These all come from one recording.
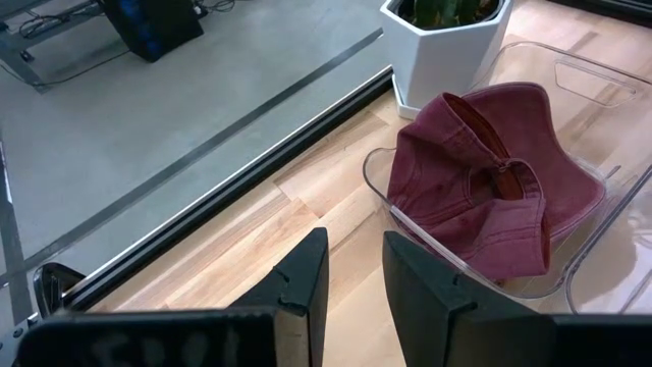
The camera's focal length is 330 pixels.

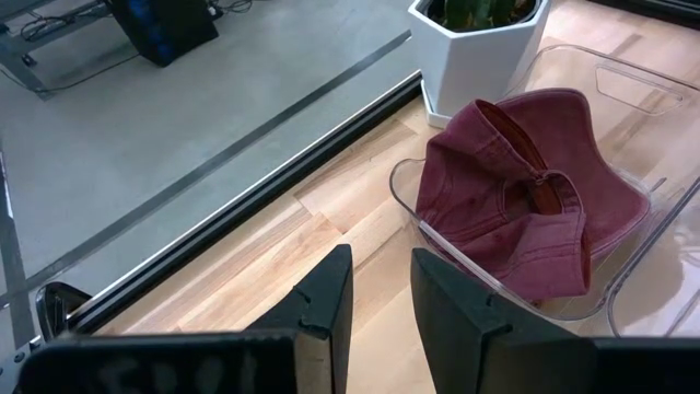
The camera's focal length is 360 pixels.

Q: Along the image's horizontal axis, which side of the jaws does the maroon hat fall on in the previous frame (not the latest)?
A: Right
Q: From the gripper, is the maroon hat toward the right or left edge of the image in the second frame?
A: Right
